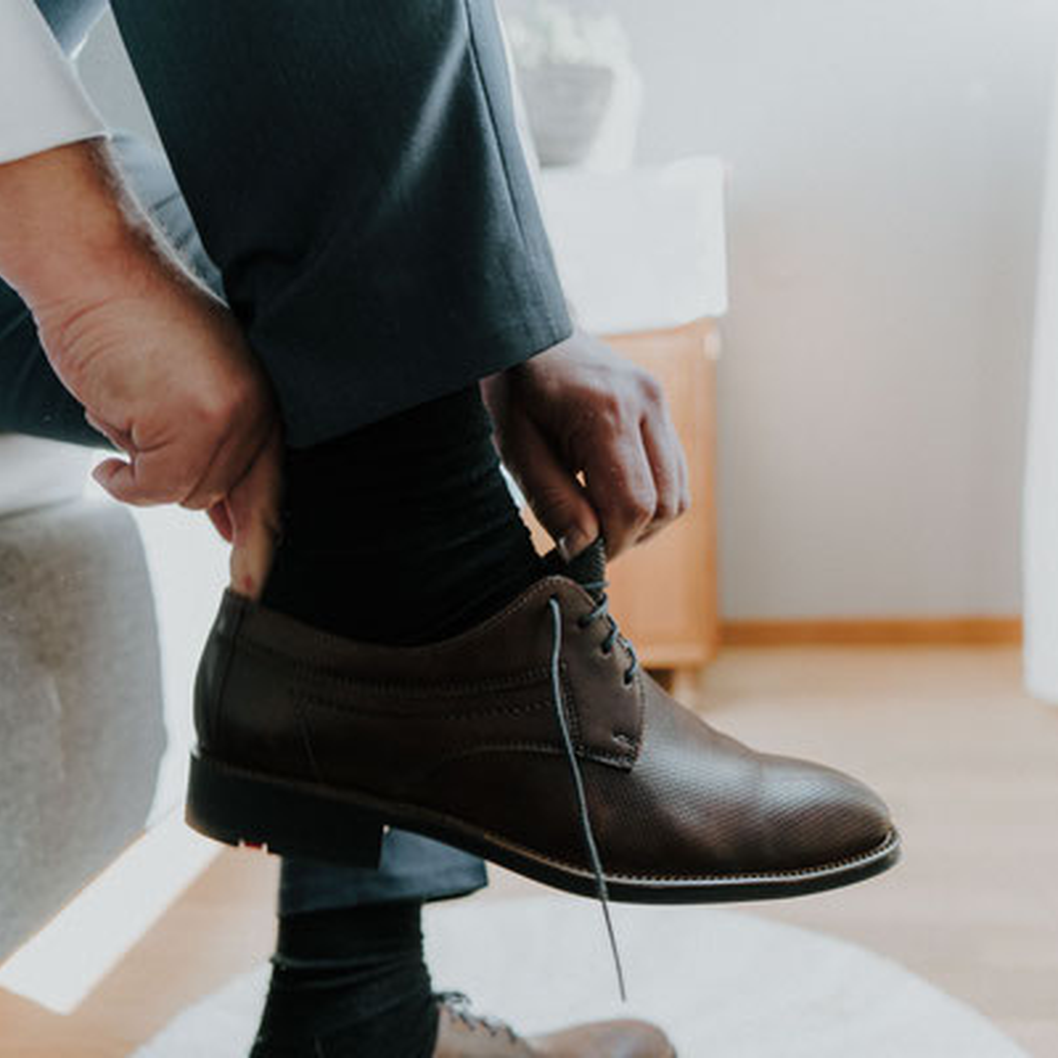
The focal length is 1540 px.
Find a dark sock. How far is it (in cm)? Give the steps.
Pixel: (400, 527)
Edges: (263, 601), (501, 474)
Size in the image = sqrt((501 - 263)^2 + (601 - 474)^2) = 270 px
Real size: about 11.1 cm
Depth = focal length * real size / size in the image = 1540 * 11.1 / 270 = 63.3 cm
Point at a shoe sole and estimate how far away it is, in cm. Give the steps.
Pixel: (368, 821)
Edges: (189, 805), (887, 868)
Size in the image = sqrt((887 - 189)^2 + (868 - 805)^2) = 701 px
Real size: about 29.2 cm
Depth = focal length * real size / size in the image = 1540 * 29.2 / 701 = 64.1 cm
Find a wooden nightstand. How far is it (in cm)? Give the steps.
Pixel: (678, 339)
Edges: (636, 170), (689, 694)
Size in the image = sqrt((689 - 636)^2 + (694 - 170)^2) = 527 px
Real size: about 52.7 cm
Depth = focal length * real size / size in the image = 1540 * 52.7 / 527 = 154.0 cm
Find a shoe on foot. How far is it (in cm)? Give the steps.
Pixel: (514, 760)
Edges: (197, 702), (895, 834)
Size in the image = sqrt((895 - 197)^2 + (834 - 702)^2) = 710 px
Real size: about 29.3 cm
Depth = focal length * real size / size in the image = 1540 * 29.3 / 710 = 63.6 cm
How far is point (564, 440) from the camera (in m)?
0.703
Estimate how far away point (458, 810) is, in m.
0.631
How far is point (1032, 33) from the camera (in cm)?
177.6
